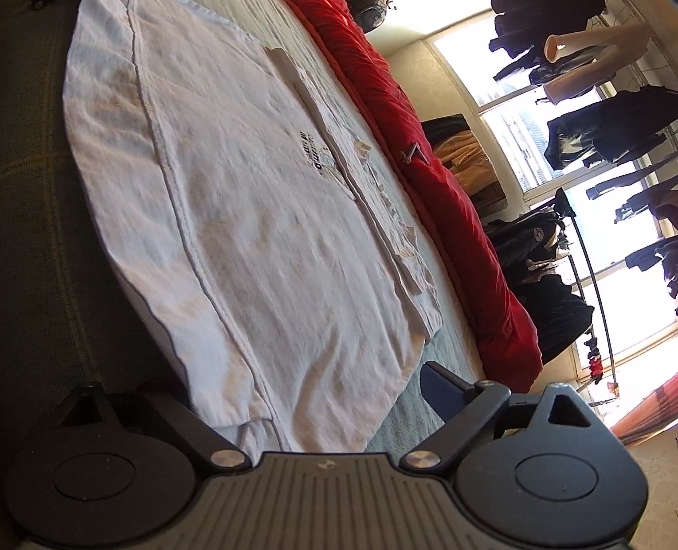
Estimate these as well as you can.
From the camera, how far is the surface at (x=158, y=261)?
In this image, the depth of the surface at (x=158, y=261) is roughly 13.3cm.

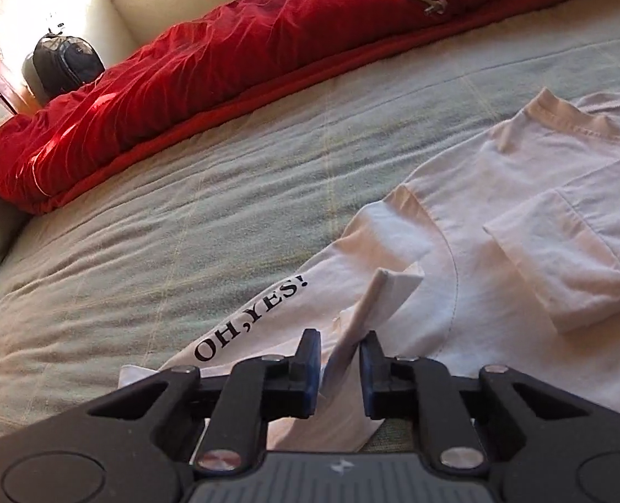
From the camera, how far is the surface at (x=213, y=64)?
In this image, the depth of the surface at (x=213, y=64) is roughly 58.1cm.

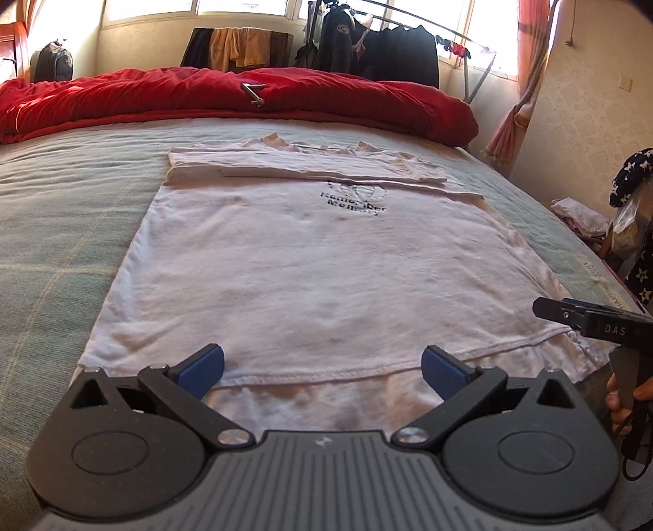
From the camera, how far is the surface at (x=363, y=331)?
In this image, the depth of the surface at (x=363, y=331) is roughly 19.1cm.

